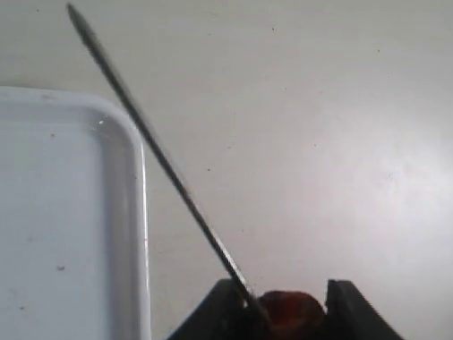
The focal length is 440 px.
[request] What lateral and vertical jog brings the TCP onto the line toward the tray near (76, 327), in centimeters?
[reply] left: 11.0cm and down: 7.5cm
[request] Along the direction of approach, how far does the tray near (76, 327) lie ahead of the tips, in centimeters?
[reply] 9.2cm
